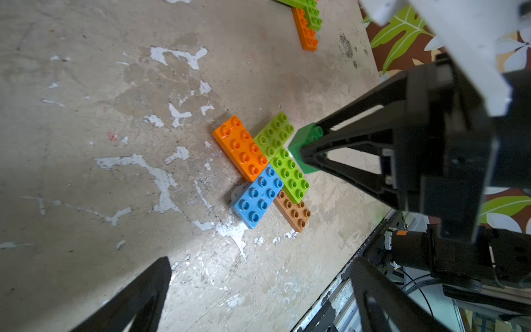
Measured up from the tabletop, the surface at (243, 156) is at 0.023 metres.
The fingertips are 0.101 metres off the tabletop.
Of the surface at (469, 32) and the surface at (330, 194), the surface at (469, 32) is higher.
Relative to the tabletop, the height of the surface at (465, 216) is 0.168 metres.
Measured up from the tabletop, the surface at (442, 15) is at 0.178 metres.
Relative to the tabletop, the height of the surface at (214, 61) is 0.000 metres.
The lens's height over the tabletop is 0.185 metres.
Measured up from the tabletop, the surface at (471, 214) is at 0.170 metres.
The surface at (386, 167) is 0.138 metres above the tabletop.
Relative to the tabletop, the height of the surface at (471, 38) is 0.183 metres.
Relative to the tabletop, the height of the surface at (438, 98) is 0.168 metres.
